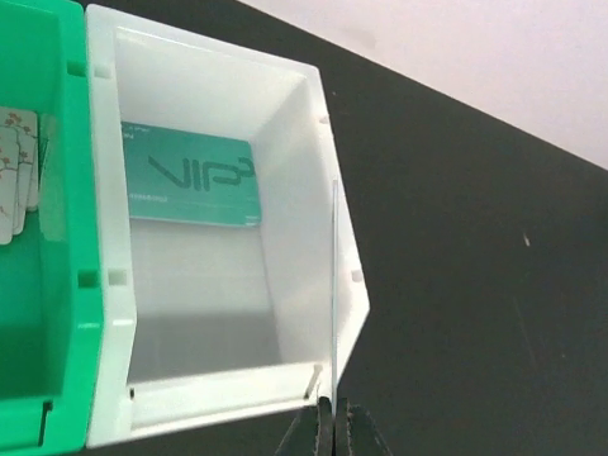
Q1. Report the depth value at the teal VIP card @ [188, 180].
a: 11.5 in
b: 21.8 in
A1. a

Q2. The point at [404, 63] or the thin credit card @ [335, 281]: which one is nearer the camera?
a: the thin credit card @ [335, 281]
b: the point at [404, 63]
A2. a

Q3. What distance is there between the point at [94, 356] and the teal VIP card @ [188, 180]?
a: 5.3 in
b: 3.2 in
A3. a

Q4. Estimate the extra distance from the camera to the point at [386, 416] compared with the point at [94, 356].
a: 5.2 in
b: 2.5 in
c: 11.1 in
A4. a

